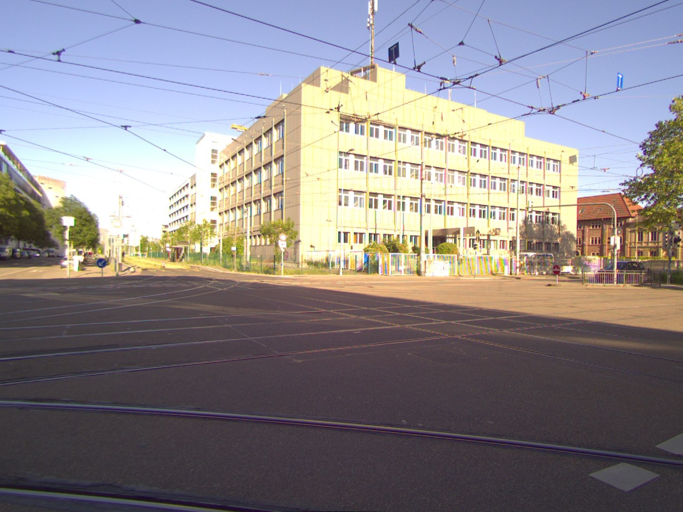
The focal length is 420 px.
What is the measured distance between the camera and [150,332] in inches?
348

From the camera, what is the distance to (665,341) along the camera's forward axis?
8129 millimetres

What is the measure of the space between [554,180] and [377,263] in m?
55.1

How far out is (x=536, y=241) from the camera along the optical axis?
75.5 metres

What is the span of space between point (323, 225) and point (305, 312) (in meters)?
41.4

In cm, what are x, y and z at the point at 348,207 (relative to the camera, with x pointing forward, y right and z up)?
(5508, 86, 612)

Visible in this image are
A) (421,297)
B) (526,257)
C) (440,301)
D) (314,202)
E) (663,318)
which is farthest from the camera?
(314,202)

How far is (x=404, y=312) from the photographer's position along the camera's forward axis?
1225 centimetres

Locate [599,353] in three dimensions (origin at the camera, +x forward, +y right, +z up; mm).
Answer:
(7102, 4333, -1580)

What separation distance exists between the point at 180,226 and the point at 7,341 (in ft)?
238

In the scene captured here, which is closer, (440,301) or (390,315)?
(390,315)

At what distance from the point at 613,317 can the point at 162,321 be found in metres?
11.9

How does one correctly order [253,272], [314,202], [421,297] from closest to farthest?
[421,297] → [253,272] → [314,202]

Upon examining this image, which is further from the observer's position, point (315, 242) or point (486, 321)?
point (315, 242)

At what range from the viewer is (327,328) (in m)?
9.45

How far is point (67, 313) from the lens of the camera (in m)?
11.7

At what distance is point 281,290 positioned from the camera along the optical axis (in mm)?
20085

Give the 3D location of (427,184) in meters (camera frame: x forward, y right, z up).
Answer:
(62.15, 12.69, 10.13)

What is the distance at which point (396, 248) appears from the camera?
43.2 metres

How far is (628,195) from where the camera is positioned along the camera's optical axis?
3820 cm

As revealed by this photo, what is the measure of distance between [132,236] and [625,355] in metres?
39.7

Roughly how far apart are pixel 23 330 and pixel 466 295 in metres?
15.0

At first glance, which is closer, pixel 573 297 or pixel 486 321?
pixel 486 321
